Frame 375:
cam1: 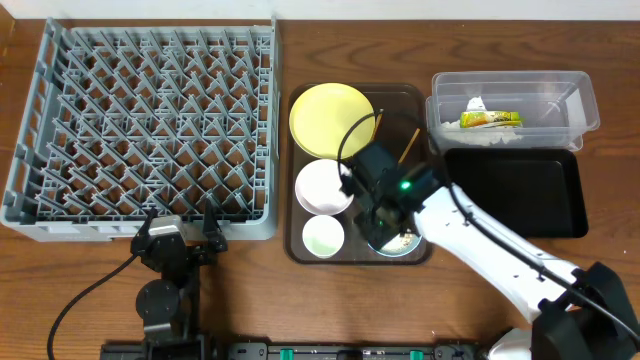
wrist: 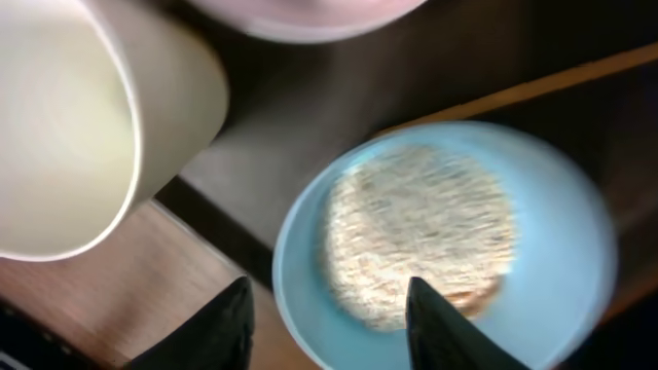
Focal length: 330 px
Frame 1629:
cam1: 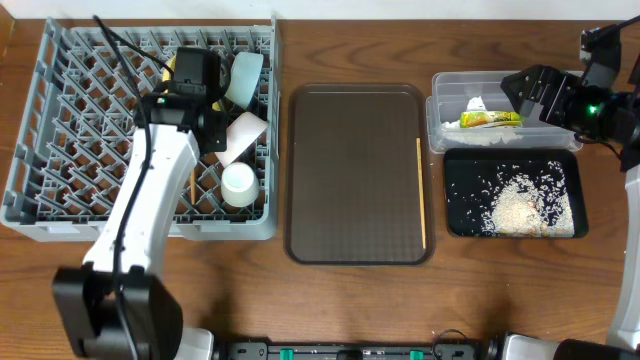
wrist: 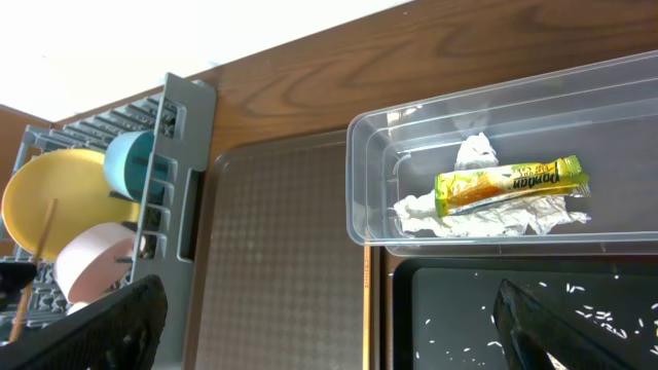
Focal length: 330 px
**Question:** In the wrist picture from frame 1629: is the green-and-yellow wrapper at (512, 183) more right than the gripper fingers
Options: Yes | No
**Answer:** Yes

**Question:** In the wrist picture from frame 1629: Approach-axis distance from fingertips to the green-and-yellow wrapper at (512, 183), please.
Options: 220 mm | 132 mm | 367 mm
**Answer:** 220 mm

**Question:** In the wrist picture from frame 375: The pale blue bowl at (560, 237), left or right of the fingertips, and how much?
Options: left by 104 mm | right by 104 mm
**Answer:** right by 104 mm

